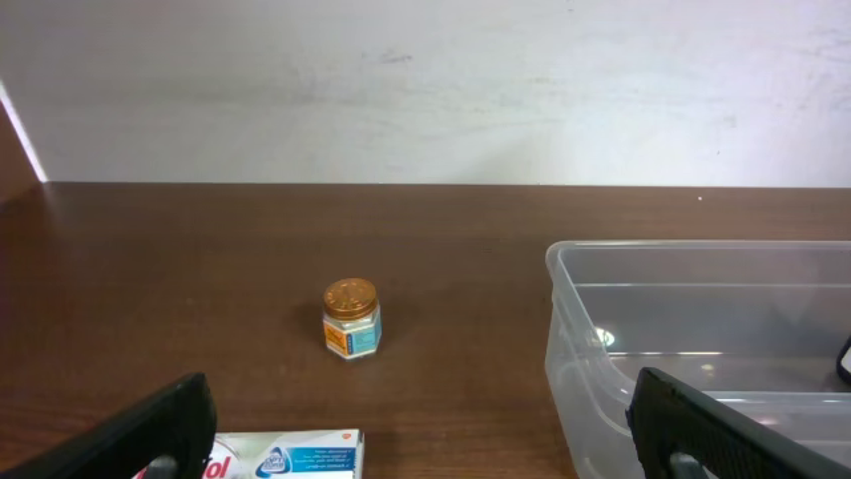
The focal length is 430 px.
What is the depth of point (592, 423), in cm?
23.4
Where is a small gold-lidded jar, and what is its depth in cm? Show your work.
Location: (353, 308)
Opposite edges: (349, 278), (354, 358)
Size in the image = √((354 − 349)² + (358 − 278)²) = 80 px
True size ≈ 6.1 cm
Distance from the camera = focal length × true size ÷ size in the image = 430 × 6.1 ÷ 80 = 32.8 cm
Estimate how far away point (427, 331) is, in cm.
36.4
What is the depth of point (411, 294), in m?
0.410
